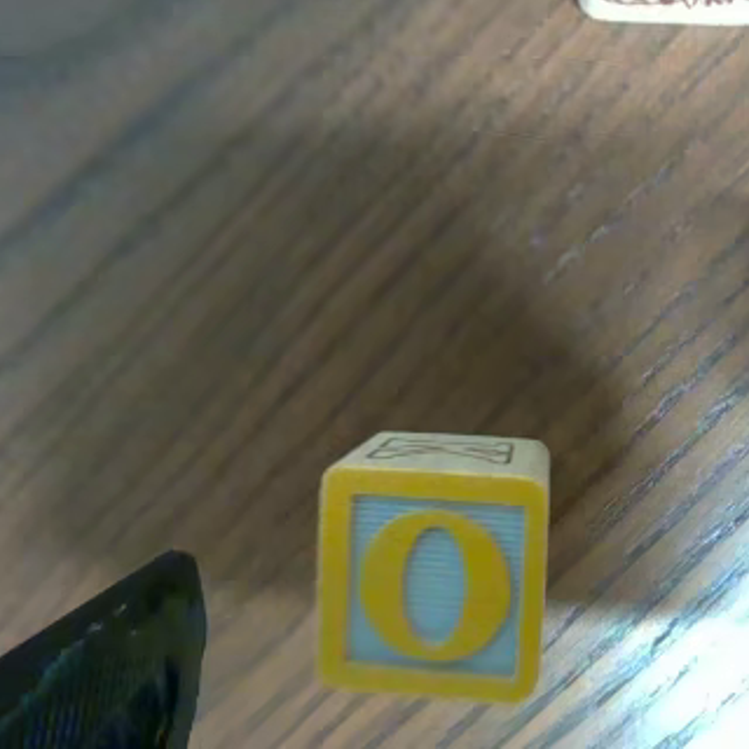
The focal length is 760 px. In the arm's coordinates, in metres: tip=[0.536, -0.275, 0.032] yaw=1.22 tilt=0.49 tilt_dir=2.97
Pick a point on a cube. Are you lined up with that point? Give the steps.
Cube: at (434, 499)
Where the gripper would land: (471, 597)
Offset right in the image ≈ -0.004 m
Offset up in the image ≈ 0.012 m
Image right, in the arm's axes = (cos(yaw), sin(yaw)) = (cos(1.22), sin(1.22)) = (0.344, 0.939)
Image up, in the arm's axes = (-sin(yaw), cos(yaw)) = (-0.939, 0.344)
Move = offset right · image right + offset up · image up = -0.004 · (0.344, 0.939) + 0.012 · (-0.939, 0.344) = (-0.013, 0.000) m
Goal = tip + move = (0.536, -0.275) + (-0.013, 0.000) = (0.523, -0.275) m
Distance to move = √((-0.013)² + 0.000²) = 0.013 m
Lined up (within 0.02 m)? 0.013 < 0.02, so yes
